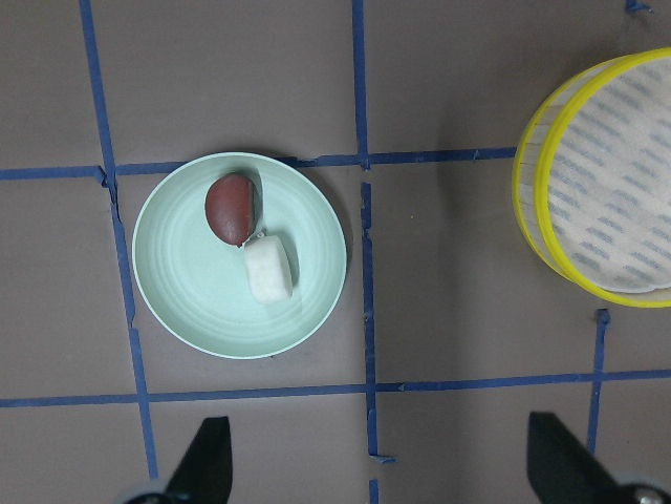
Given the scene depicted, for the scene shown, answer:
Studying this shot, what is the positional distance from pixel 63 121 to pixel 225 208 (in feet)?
0.586

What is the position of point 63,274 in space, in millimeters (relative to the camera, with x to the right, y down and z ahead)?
(-274, 21, 484)

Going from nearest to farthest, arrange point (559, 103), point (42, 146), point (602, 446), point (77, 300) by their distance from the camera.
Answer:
1. point (559, 103)
2. point (42, 146)
3. point (77, 300)
4. point (602, 446)

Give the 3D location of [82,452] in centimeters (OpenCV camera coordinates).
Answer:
(-28.0, 21.7, 53.1)

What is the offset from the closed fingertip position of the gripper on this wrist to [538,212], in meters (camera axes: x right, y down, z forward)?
(0.158, -0.093, 0.254)

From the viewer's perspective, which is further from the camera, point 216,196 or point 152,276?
point 152,276

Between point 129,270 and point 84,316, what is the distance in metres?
0.070

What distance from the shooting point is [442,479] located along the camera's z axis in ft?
1.790

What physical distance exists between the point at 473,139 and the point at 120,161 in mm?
334

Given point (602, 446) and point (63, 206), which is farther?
point (602, 446)

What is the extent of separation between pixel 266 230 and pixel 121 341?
19.4cm

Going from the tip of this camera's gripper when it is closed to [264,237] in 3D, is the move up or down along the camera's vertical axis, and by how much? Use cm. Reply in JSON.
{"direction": "up", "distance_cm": 7.3}

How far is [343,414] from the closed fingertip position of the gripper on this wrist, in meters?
0.382

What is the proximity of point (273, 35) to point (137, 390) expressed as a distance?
382mm

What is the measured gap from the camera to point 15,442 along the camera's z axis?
1.730 ft

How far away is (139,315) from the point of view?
495mm

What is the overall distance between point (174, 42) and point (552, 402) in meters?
0.522

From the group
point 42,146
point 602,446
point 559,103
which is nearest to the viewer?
point 559,103

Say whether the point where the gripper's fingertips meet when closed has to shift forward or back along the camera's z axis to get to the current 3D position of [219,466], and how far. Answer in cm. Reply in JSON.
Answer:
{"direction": "back", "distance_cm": 2.7}

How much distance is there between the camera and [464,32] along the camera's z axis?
436 mm

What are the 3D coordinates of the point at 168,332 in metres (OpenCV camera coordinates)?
(-0.175, 0.080, 0.500)

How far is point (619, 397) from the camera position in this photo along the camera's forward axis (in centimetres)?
52.4

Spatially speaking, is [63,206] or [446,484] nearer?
[63,206]

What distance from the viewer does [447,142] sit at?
0.458 m

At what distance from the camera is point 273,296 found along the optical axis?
452 mm

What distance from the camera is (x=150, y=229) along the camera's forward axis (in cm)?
45.5

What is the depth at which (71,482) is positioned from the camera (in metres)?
0.540
